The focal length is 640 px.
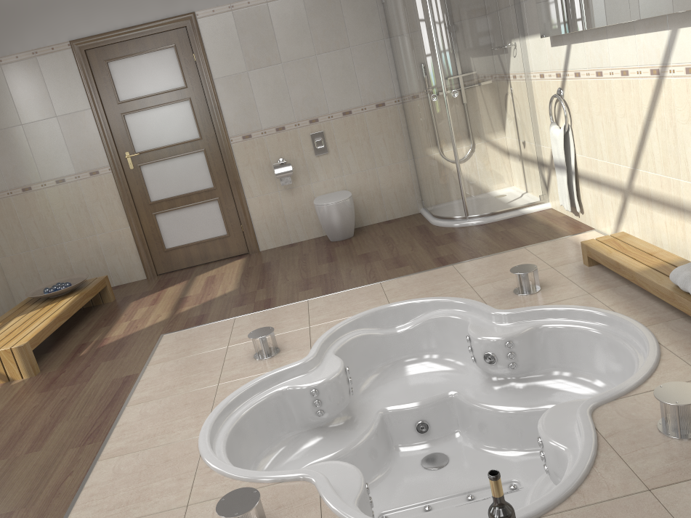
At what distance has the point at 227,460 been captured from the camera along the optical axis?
107 inches

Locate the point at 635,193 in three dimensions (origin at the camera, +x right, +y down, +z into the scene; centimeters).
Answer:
(167, -38, 369)

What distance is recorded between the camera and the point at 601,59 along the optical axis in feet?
12.2

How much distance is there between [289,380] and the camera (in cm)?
332

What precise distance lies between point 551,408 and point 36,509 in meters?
2.10

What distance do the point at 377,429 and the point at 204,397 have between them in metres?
0.91

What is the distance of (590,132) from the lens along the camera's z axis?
161 inches

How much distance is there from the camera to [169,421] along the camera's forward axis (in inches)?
121

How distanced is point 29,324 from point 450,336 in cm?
291

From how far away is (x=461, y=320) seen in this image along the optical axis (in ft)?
11.8

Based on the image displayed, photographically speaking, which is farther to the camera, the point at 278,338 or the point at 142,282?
the point at 142,282

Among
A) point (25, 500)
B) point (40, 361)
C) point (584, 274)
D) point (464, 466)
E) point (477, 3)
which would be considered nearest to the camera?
point (25, 500)

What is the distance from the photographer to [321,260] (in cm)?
518

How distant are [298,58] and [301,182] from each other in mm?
1075

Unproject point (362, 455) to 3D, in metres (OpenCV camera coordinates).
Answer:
(0.09, 1.00, 3.29)

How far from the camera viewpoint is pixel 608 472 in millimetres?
2046

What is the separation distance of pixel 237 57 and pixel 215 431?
11.8 ft

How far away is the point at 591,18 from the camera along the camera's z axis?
3.53m

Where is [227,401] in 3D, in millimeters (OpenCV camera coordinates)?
(-569, 683, 3100)

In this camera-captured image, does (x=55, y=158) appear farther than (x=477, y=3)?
Yes

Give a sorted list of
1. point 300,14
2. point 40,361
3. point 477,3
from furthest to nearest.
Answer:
point 300,14, point 477,3, point 40,361

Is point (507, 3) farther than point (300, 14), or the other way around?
point (300, 14)

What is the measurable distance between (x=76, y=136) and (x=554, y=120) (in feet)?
12.9
